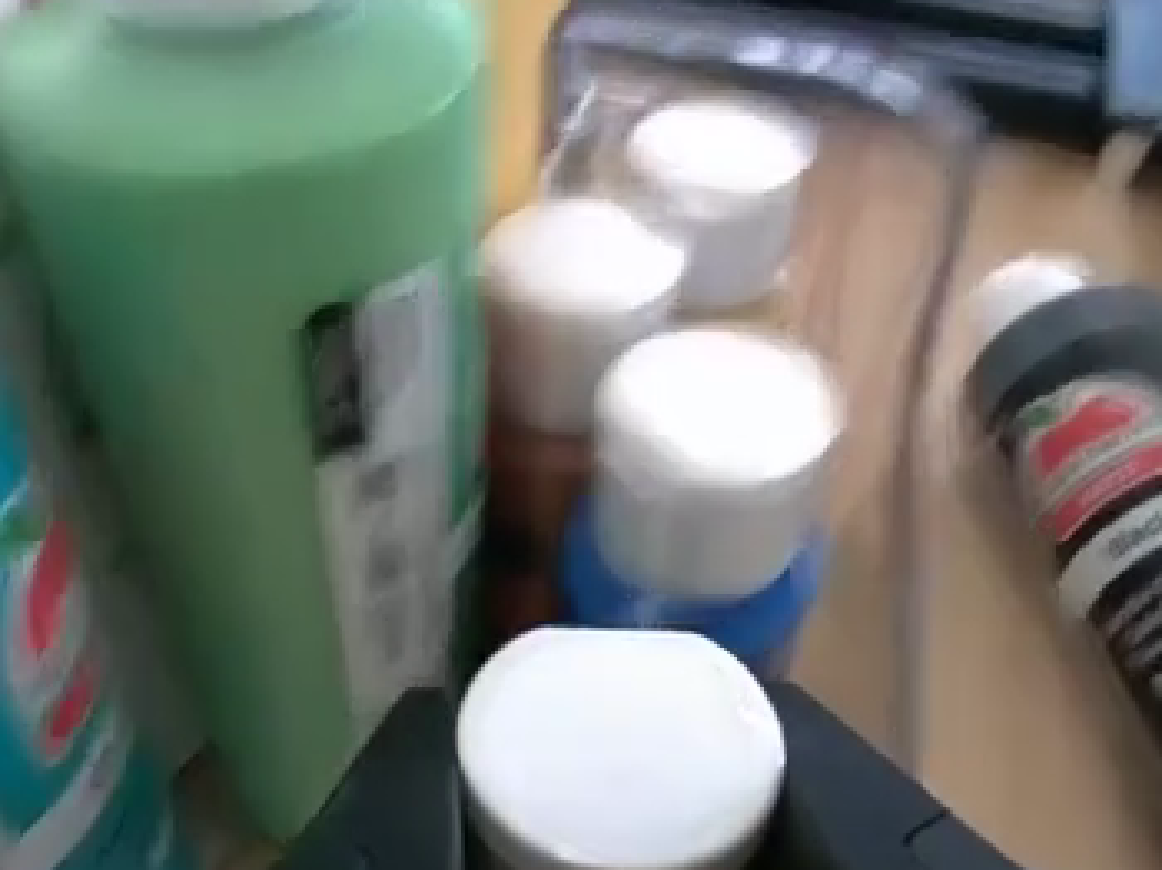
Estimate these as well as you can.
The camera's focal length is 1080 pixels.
Q1. I'm wondering whether the white cap at <718, 403> is less wide than 6 cm.
A1. Yes.

Q2. Looking at this photo, what's the depth of the white cap at <718, 403>? A rough figure will do. Answer in a sentence.
A2. I'd estimate 12 cm.

